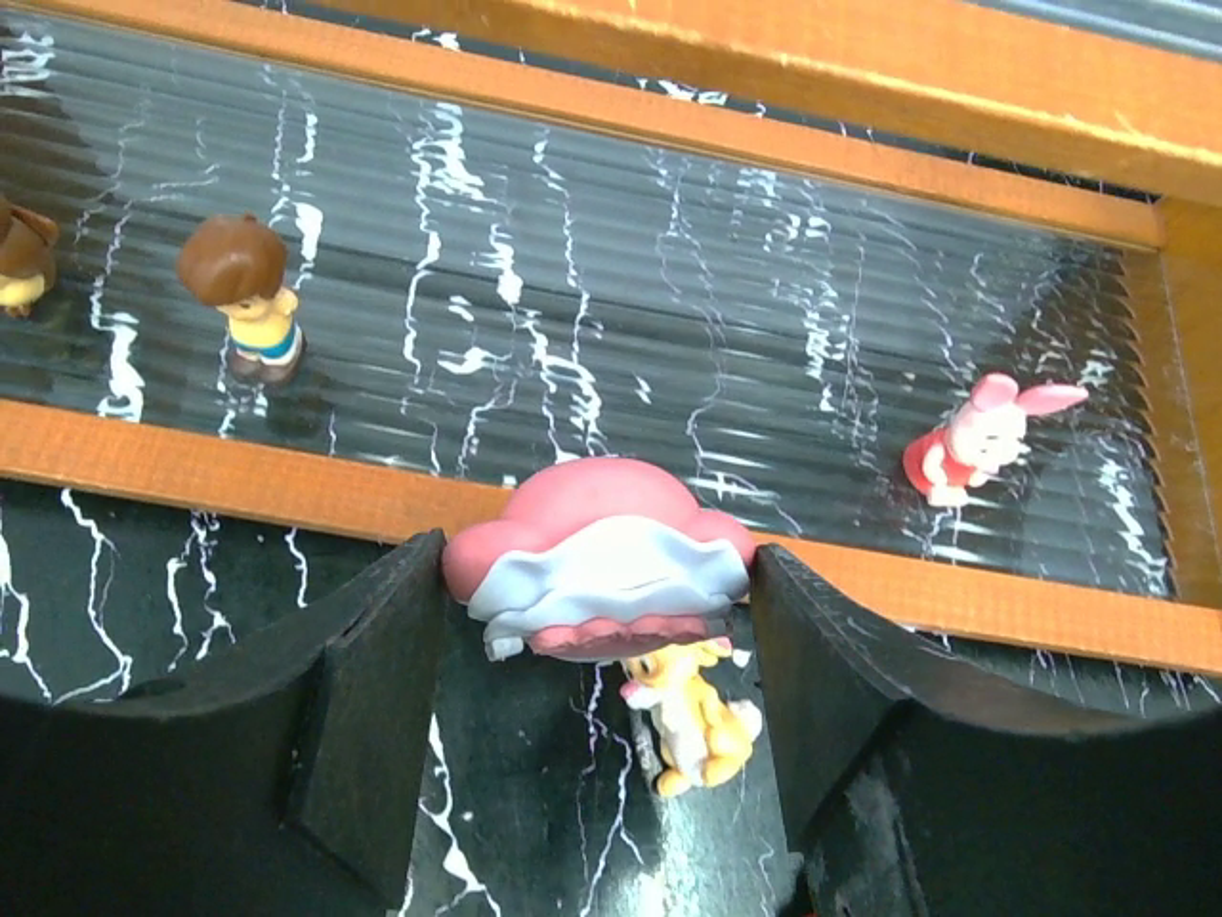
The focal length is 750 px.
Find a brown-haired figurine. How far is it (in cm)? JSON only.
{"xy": [231, 266], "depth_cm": 17.8}
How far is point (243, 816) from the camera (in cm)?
6.4
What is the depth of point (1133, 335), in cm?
29.8
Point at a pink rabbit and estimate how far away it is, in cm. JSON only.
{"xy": [951, 459], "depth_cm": 22.3}
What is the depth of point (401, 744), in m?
0.112
